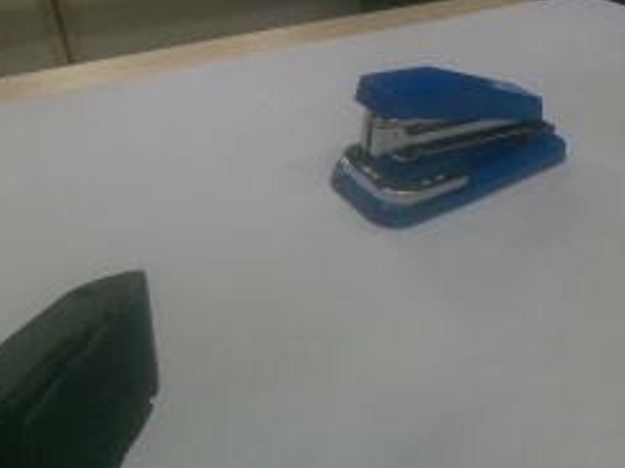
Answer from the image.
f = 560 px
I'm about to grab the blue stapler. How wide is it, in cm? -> 6.8 centimeters
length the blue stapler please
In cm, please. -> 10.9 centimeters
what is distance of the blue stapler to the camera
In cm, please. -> 28.5 centimeters
